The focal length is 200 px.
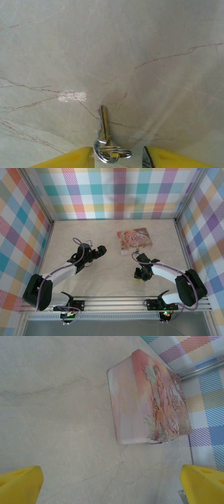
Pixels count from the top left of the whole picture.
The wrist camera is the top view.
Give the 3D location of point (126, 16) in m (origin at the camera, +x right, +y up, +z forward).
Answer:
(0.005, 0.024, 0.068)

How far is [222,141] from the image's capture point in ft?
0.257

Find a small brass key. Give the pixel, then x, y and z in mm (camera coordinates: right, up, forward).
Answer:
(104, 123), at (-4, -18, 88)

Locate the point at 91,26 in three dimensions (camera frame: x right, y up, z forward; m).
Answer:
(-0.008, 0.022, 0.073)

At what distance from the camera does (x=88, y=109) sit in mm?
89

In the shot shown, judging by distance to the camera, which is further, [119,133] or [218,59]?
[119,133]

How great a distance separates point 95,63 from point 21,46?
3.4 cm

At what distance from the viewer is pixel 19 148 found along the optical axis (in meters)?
0.113

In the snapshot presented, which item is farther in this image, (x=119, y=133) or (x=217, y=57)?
(x=119, y=133)

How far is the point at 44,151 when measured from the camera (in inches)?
4.27

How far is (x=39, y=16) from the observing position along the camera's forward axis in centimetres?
7.7

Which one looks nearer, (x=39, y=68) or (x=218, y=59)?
(x=218, y=59)

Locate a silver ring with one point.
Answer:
(112, 152)

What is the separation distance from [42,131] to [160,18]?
7.9 centimetres

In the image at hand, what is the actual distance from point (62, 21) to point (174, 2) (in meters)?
0.041

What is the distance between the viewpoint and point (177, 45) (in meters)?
0.068

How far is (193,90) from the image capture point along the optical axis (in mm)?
73

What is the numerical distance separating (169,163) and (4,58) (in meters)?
0.083

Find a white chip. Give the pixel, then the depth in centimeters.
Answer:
[71, 96], 8.8 centimeters

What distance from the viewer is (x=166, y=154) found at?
80 mm
